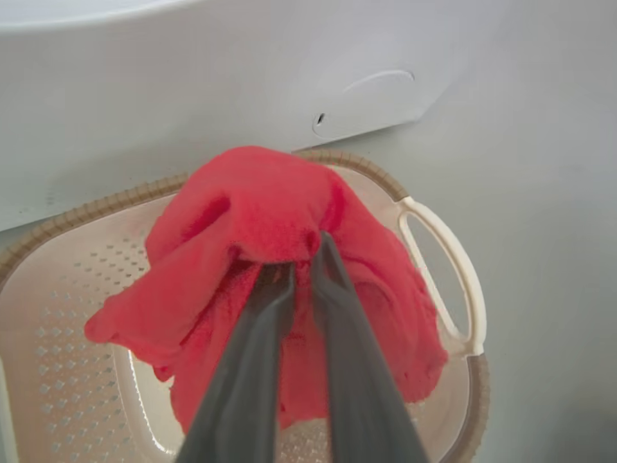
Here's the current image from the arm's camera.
What is the distance between the camera and the basket near [62, 221]?
Answer: Approx. 0.200 m
What is the distance between the camera and the spot at pixel [367, 111]?
Answer: Approx. 0.338 m
What is the distance between the camera and the spot at pixel [493, 346]?
Answer: Approx. 0.369 m
What is the distance between the camera and the spot at pixel [204, 65]?
Answer: Approx. 0.205 m
What is the distance between the camera and the spot at pixel [558, 27]?
Answer: Approx. 0.536 m
What is the distance between the camera and the spot at pixel [521, 392]?
Answer: Approx. 0.360 m
How far back from the lens is the spot at pixel [42, 195]?
Answer: Approx. 0.280 m
The spot at pixel [603, 370]: more than 0.9 m from the lens or not? Yes or no?
Answer: No
